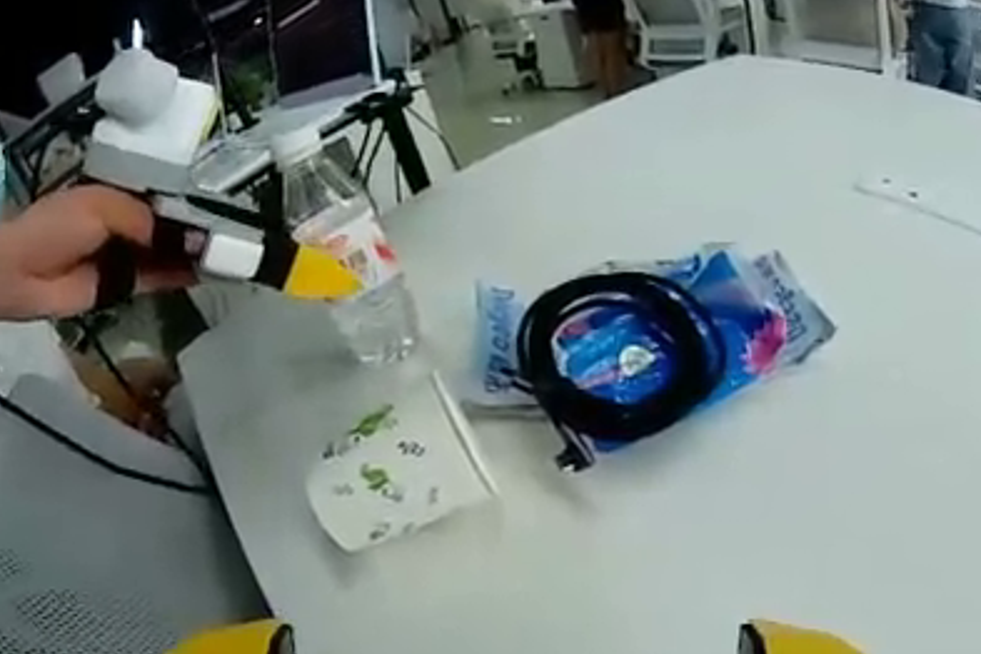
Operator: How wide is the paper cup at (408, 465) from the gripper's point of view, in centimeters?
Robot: approx. 5.8 centimeters
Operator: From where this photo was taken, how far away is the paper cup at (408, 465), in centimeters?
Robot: approx. 22.8 centimeters
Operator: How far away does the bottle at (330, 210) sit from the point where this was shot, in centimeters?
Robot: approx. 28.9 centimeters
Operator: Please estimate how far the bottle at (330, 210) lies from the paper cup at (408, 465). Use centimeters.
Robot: approx. 16.4 centimeters
